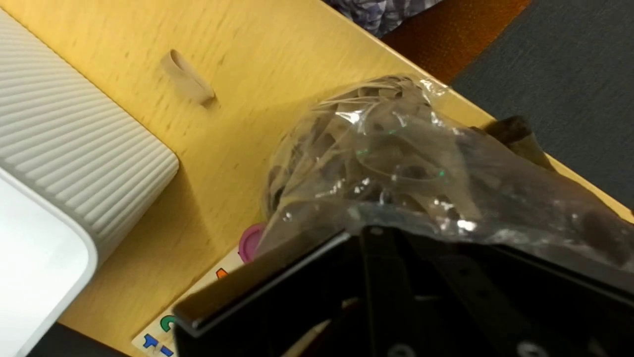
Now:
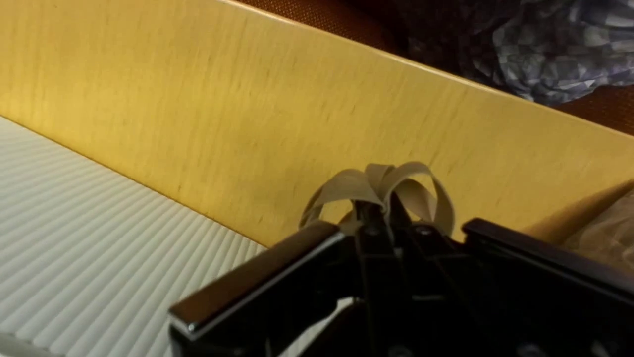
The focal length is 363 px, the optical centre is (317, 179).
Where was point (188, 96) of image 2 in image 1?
out of view
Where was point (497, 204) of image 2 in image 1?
[278, 76]
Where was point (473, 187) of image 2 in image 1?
[259, 56]
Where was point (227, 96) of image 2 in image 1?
out of view
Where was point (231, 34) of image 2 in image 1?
out of view
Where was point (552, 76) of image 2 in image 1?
out of view
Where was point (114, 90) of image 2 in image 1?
out of view
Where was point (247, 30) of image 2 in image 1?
out of view
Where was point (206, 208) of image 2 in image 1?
[31, 21]
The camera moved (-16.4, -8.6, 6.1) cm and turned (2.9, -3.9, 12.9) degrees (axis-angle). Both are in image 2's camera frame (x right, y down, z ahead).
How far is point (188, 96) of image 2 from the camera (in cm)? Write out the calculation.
In image 1: out of view, so can't triangulate
Estimated depth ≈ 25.1 cm
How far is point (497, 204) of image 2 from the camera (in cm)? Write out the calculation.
In image 1: (278, 76)
Lens distortion: small
With the camera's turn undone = (278, 76) rotated by (-2.9, 3.9, -12.9) degrees = (283, 104)
Shift in x = 283 - 497 = -214 px
Pixels from centre = 283 - 317 = -34 px
Depth = (focal length · move right - pixels from centre · move ahead) / shift = (363 · (-16.4) - (-34) · 6.1) / (-214) = (-5953.2 - (-207.4)) / (-214) = -5745.8 / (-214) = 26.8 cm
